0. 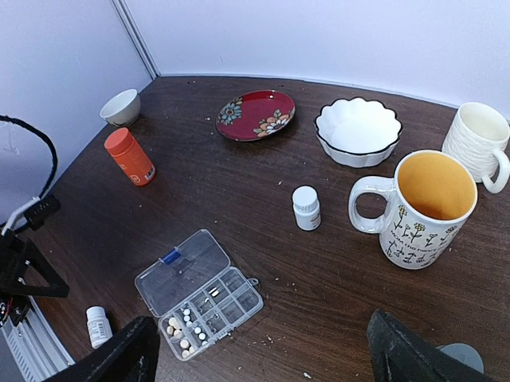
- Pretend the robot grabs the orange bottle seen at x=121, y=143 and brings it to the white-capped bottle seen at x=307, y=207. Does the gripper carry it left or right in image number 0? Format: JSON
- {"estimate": "right"}
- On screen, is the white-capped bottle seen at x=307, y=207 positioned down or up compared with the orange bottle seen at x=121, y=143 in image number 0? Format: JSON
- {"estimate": "down"}
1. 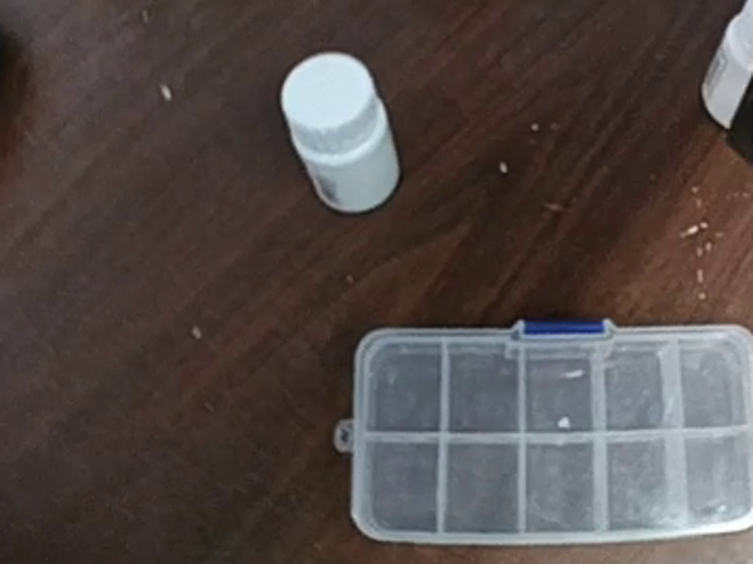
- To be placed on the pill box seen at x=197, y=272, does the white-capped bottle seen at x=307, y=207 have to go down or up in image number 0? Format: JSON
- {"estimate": "down"}
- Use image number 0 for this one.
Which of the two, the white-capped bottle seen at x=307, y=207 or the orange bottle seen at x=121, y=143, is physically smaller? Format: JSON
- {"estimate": "white-capped bottle"}
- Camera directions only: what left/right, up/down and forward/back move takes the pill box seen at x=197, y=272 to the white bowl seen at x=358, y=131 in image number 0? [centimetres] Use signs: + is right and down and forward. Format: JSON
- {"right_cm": 24.9, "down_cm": -20.6, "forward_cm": 8.5}
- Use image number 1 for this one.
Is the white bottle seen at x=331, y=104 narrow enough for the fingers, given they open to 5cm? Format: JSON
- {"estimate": true}
